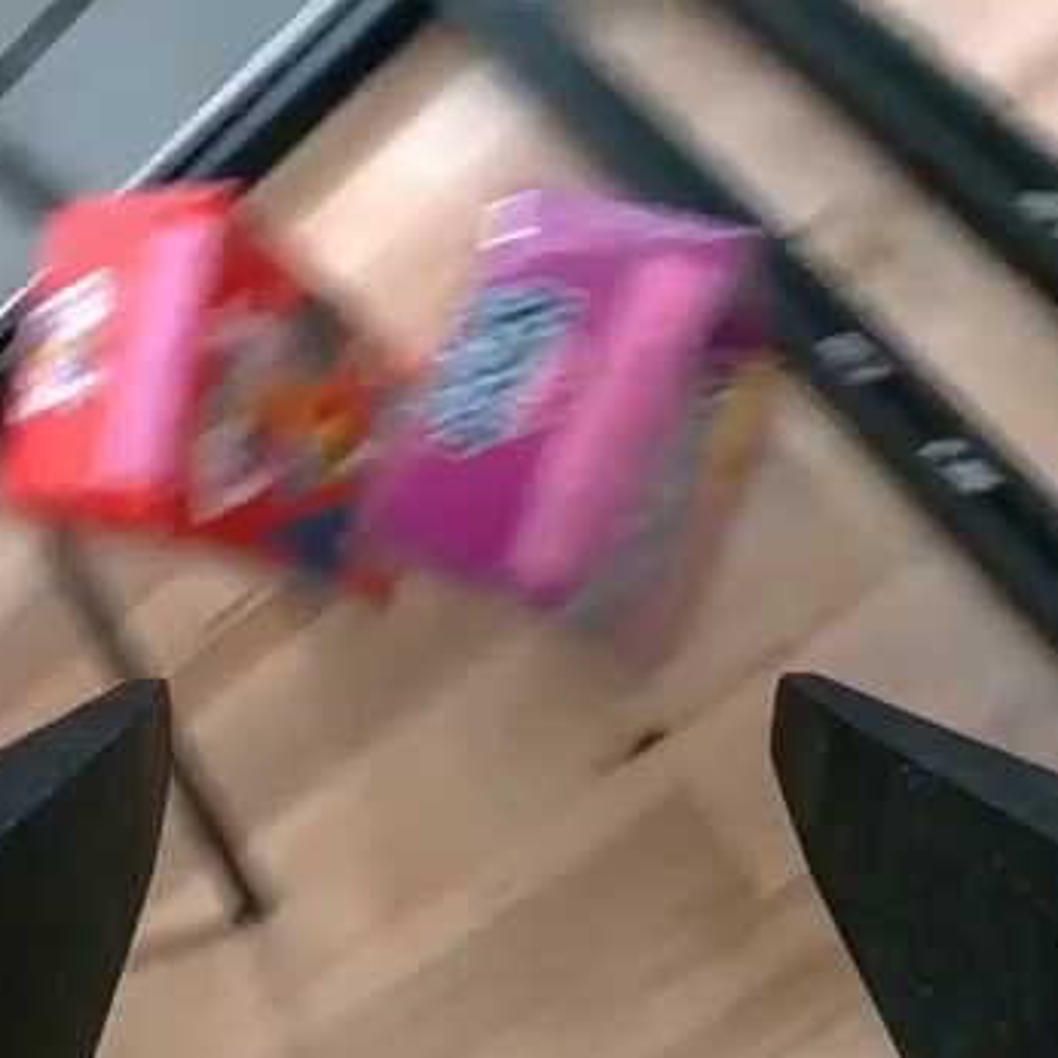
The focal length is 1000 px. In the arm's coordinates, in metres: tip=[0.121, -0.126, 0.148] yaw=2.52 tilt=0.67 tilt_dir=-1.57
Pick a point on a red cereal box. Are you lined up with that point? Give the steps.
Red cereal box: at (203, 389)
Where the gripper would land if lowered vertically: (700, 714)
Error right in the picture ≈ -0.083 m
Error up in the picture ≈ 0.067 m
Picture right, in the arm's axes = (cos(yaw), sin(yaw)) = (cos(2.52), sin(2.52)) = (-0.813, 0.582)
Picture up, in the arm's axes = (-sin(yaw), cos(yaw)) = (-0.582, -0.813)
Move = error right · picture right + error up · picture up = -0.083 · (-0.813, 0.582) + 0.067 · (-0.582, -0.813) = (0.028, -0.103) m
Target = tip + move = (0.121, -0.126) + (0.028, -0.103) = (0.149, -0.229) m
Length of the move = √(0.028² + (-0.103)²) = 0.107 m
Lined up (within 0.02 m)? 0.107 ≥ 0.02, so no
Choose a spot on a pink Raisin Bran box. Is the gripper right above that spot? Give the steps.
Pink Raisin Bran box: at (585, 411)
Where the gripper would land if lowered vertically: (700, 714)
Error right in the picture ≈ -0.003 m
Error up in the picture ≈ 0.053 m
Picture right, in the arm's axes = (cos(yaw), sin(yaw)) = (cos(2.52), sin(2.52)) = (-0.813, 0.582)
Picture up, in the arm's axes = (-sin(yaw), cos(yaw)) = (-0.582, -0.813)
Move = error right · picture right + error up · picture up = -0.003 · (-0.813, 0.582) + 0.053 · (-0.582, -0.813) = (-0.028, -0.045) m
Target = tip + move = (0.121, -0.126) + (-0.028, -0.045) = (0.093, -0.171) m
Length of the move = √((-0.028)² + (-0.045)²) = 0.053 m
Lined up (within 0.02 m)? 0.053 ≥ 0.02, so no
